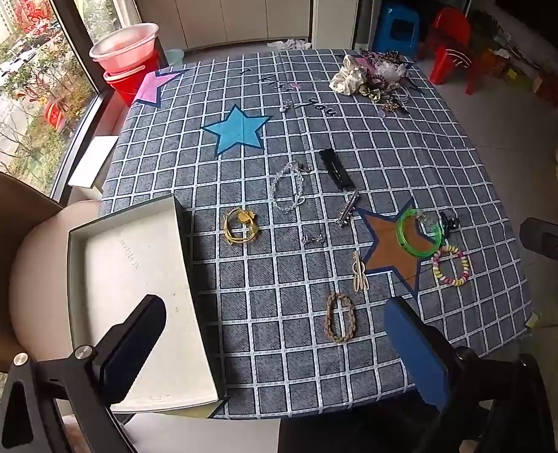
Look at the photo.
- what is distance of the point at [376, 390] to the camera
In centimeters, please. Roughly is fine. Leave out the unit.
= 27
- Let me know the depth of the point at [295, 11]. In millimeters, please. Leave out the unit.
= 1284
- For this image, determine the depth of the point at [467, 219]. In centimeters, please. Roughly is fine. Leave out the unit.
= 37
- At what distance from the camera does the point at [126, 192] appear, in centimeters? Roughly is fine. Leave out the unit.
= 40
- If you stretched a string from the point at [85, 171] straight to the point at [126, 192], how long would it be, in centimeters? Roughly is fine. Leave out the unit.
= 78
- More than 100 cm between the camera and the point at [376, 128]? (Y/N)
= N
